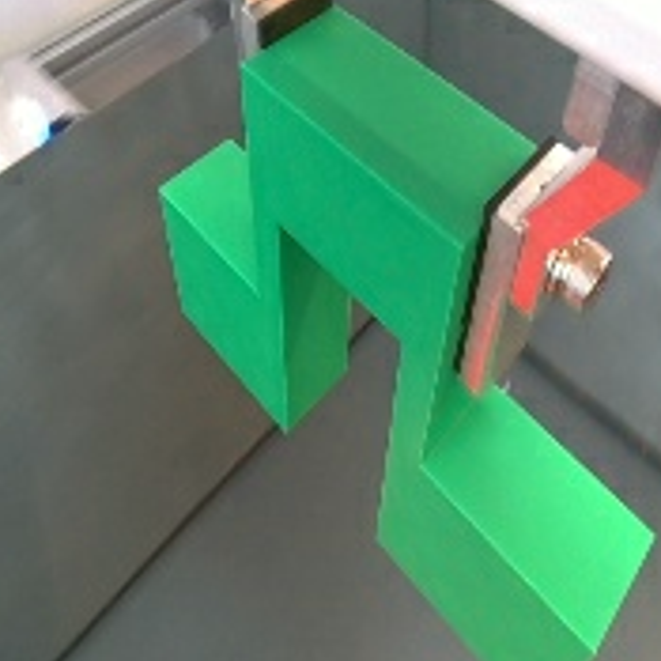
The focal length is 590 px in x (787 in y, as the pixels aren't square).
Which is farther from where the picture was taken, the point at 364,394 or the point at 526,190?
the point at 364,394

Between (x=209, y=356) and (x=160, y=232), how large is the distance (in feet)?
0.242

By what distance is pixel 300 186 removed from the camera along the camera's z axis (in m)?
0.147

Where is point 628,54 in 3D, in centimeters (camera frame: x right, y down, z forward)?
(3.3, -2.3, 6.6)

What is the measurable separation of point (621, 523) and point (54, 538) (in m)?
0.339

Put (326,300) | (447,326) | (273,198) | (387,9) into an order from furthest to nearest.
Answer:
(387,9), (326,300), (273,198), (447,326)

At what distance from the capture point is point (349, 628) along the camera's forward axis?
15.17 inches

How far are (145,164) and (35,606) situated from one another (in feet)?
0.740

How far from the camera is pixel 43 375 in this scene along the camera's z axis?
37.0 cm

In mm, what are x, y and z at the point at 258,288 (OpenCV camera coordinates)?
(-22, -10, 186)

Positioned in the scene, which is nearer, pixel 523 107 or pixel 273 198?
pixel 273 198

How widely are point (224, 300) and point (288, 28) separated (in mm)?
80

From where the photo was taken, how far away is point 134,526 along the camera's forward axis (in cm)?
39.8

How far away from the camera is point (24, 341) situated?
364 mm

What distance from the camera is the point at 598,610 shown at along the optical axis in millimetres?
139

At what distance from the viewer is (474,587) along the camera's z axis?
0.528ft

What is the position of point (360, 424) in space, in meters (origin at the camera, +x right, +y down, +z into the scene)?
(0.024, 0.056, 0.467)

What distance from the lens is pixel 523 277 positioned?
0.114m

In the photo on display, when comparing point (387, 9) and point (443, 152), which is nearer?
point (443, 152)

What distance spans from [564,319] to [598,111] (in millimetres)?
411

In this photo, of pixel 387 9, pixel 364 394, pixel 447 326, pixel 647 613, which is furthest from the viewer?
pixel 387 9

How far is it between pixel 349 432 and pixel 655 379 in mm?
236

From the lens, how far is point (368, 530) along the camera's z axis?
42.1 cm
